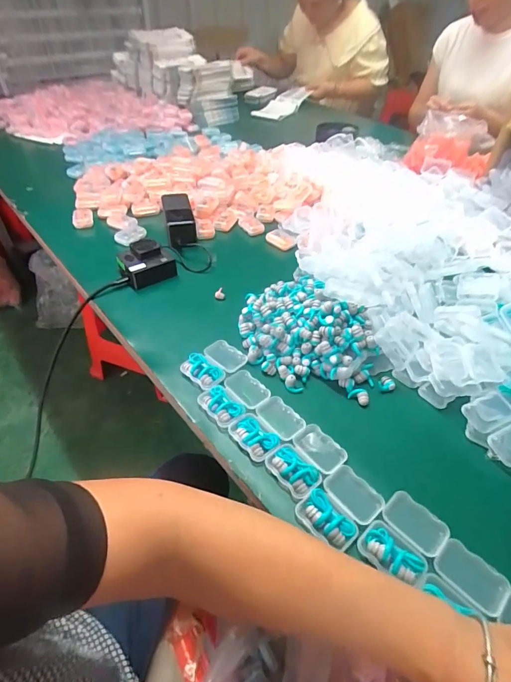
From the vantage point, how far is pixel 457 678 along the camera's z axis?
0.224m

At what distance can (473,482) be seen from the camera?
41.1 centimetres

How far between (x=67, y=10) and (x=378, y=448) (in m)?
2.492

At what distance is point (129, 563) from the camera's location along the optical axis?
8.69 inches

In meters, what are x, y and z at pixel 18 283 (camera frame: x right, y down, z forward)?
(-1.208, -0.290, 1.932)

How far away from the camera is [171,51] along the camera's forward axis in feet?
4.515

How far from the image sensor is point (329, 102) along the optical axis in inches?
58.54

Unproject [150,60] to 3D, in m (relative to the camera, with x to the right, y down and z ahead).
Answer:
(-0.380, -1.010, 1.368)

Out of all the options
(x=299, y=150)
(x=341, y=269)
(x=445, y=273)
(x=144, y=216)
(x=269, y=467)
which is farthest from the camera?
(x=299, y=150)

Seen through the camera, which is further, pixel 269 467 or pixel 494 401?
pixel 494 401

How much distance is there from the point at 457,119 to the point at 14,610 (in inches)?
42.71

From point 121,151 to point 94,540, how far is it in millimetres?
1066

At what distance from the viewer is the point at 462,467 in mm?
424

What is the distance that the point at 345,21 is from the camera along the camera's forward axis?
1.230m

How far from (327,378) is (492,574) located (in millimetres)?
245

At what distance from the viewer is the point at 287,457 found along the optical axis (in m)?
0.397

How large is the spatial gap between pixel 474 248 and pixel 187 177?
629 millimetres

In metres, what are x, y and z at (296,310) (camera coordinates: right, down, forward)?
(0.054, -0.040, 0.501)

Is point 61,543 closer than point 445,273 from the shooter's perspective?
Yes

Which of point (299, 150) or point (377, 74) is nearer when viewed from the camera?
point (299, 150)

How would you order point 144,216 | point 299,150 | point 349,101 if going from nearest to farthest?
1. point 144,216
2. point 299,150
3. point 349,101

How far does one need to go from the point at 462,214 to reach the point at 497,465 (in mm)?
504

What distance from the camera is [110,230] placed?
76.4 centimetres
